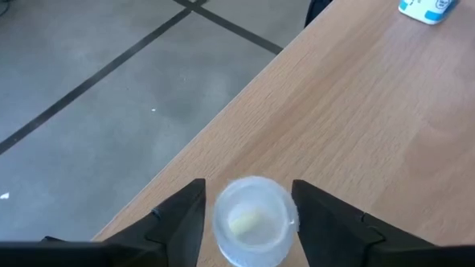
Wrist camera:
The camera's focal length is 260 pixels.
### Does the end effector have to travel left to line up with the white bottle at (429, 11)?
no

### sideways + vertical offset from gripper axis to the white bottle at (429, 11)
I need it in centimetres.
15.5 right; 8.8 up

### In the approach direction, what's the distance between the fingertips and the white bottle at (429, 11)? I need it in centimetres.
14.3

